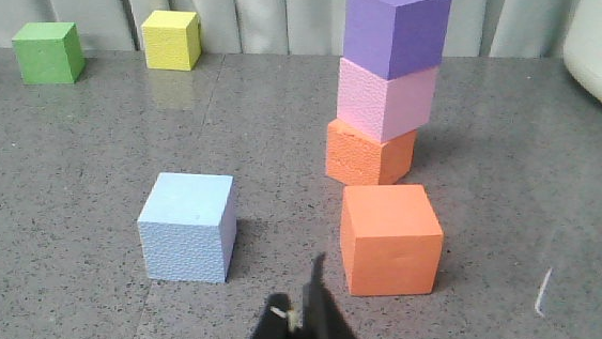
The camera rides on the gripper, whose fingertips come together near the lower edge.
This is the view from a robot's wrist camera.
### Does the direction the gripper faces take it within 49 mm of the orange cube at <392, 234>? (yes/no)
No

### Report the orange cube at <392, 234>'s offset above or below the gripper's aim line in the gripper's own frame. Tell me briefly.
Go 87 mm down.

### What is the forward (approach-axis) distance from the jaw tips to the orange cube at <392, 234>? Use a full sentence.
Along where the gripper points, the separation between its tips and the orange cube at <392, 234> is 232 mm.

